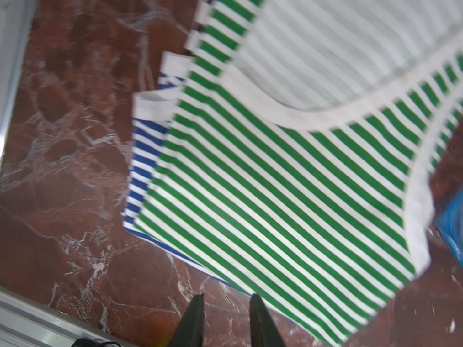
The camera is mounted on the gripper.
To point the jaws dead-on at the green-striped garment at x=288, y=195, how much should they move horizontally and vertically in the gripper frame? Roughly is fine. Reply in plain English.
To face the green-striped garment head-on, the hand should translate 5 centimeters to the right and 0 centimeters up.
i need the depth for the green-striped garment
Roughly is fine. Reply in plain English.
Looking through the camera, the green-striped garment is about 18 centimeters away.
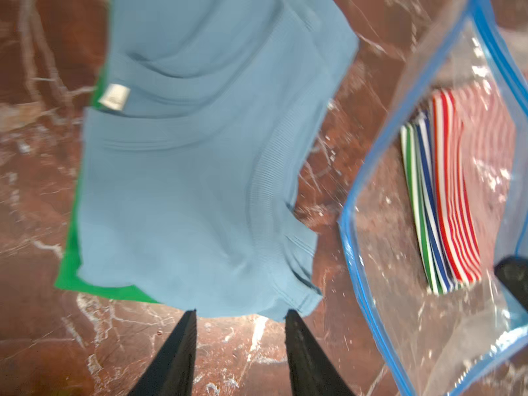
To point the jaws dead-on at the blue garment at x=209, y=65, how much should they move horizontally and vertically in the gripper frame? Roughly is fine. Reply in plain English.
To face the blue garment head-on, the hand should translate 2 centimeters to the left and 10 centimeters up.
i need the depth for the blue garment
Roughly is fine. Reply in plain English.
Looking through the camera, the blue garment is about 16 centimeters away.
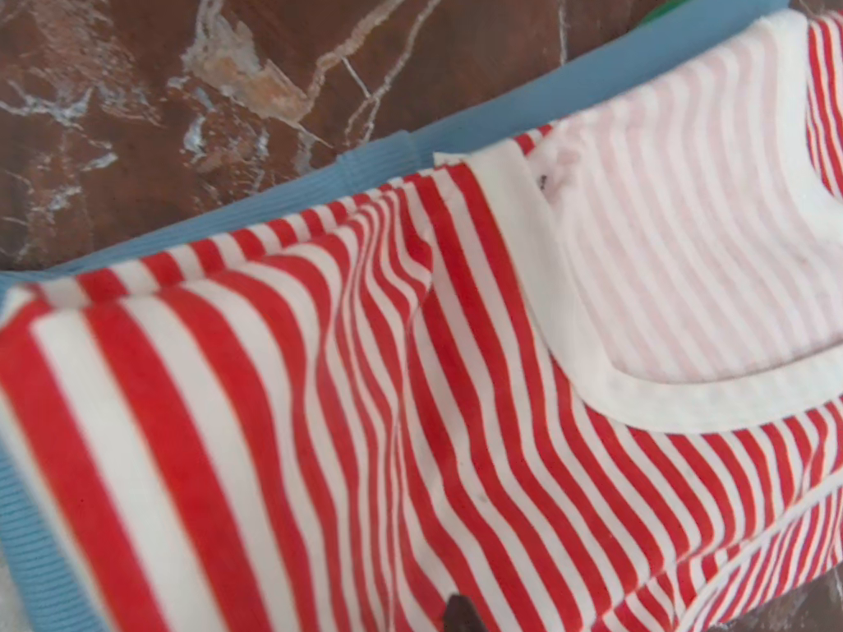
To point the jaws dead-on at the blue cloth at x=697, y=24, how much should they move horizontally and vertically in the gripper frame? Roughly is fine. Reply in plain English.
To face the blue cloth head-on, the hand should translate 11 centimeters to the right and 8 centimeters up.
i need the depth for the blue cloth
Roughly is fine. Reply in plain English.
Looking through the camera, the blue cloth is about 17 centimeters away.
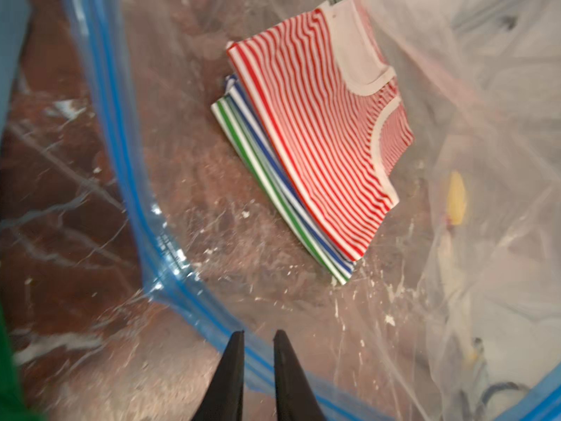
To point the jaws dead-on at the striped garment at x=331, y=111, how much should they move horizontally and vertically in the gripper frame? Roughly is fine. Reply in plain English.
To face the striped garment at x=331, y=111 head-on, the hand should translate 7 centimeters to the right and 6 centimeters up.
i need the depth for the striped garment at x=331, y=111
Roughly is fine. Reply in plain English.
Looking through the camera, the striped garment at x=331, y=111 is about 23 centimeters away.
